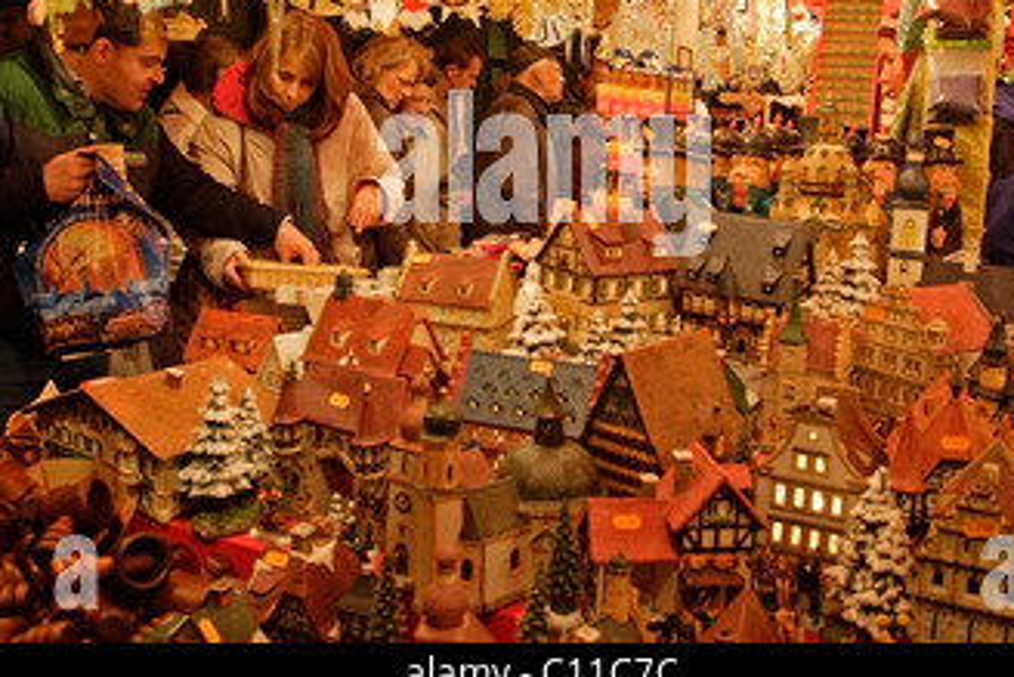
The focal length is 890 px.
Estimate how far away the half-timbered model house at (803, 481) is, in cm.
207.0
